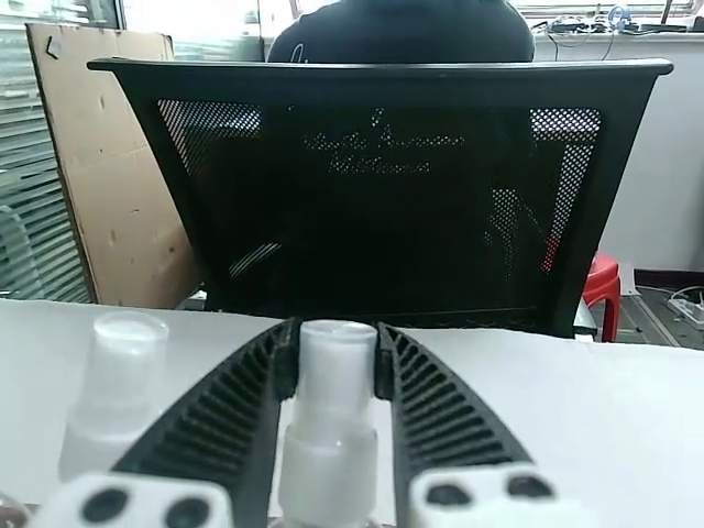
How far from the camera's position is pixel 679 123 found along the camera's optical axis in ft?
5.819

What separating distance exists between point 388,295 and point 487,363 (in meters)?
0.193

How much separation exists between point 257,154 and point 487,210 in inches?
9.25

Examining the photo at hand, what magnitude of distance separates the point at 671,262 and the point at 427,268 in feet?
6.006

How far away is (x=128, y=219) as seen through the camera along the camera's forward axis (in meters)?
1.072

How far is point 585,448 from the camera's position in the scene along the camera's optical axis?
1.034ft

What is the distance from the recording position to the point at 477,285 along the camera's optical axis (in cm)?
55.1

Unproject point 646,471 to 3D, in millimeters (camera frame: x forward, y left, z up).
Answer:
(297, -170, -124)

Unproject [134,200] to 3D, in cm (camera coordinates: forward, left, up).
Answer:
(109.2, 49.6, 14.0)

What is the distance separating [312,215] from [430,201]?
4.90 inches

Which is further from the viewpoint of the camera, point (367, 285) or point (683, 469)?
point (367, 285)

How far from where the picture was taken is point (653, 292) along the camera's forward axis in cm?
195.5

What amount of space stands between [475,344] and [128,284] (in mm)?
898

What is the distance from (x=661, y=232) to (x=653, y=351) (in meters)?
1.794

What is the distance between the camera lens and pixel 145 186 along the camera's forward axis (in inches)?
44.46

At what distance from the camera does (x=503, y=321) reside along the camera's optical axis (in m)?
0.567

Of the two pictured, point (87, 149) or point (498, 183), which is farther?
point (87, 149)

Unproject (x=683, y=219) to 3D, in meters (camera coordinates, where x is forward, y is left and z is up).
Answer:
(1.899, -1.229, 0.172)

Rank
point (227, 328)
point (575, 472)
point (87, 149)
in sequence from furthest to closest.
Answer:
point (87, 149), point (227, 328), point (575, 472)

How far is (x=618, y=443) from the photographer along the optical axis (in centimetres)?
31.8

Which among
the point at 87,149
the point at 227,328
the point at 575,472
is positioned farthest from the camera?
the point at 87,149

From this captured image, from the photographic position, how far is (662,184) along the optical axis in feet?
6.111

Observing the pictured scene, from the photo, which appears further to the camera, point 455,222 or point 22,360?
point 455,222
